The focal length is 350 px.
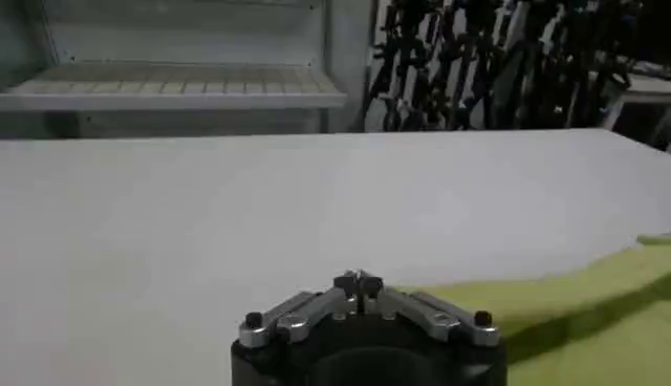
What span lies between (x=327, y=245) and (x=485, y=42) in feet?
4.238

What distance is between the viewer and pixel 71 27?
3.567 ft

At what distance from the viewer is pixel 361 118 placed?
98.2 centimetres

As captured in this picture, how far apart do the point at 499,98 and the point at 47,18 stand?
1653 mm

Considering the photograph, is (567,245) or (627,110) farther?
(627,110)

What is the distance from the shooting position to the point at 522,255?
0.366 meters

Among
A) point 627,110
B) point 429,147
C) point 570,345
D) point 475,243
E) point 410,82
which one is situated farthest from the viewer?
point 627,110

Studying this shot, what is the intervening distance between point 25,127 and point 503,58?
5.788 feet

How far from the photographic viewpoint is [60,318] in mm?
257

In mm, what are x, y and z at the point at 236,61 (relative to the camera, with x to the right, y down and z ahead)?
(-367, -499, 1264)

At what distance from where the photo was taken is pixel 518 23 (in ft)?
4.495

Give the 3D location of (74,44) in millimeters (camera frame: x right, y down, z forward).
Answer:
(-846, -494, 1110)

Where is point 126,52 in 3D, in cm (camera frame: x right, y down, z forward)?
(-71.1, -48.8, 116.1)

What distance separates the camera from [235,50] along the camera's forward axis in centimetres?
124.7

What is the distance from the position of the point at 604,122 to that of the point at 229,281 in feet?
5.597

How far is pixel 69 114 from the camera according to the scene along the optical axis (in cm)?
117.2

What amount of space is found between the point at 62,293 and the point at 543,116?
152.5 centimetres

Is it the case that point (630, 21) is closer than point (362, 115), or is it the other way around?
point (362, 115)

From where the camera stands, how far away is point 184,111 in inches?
49.74

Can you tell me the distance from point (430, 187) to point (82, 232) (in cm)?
40.9

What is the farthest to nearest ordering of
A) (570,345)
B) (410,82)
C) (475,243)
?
1. (410,82)
2. (475,243)
3. (570,345)

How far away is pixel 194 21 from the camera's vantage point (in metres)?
1.172

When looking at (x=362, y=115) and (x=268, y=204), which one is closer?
(x=268, y=204)
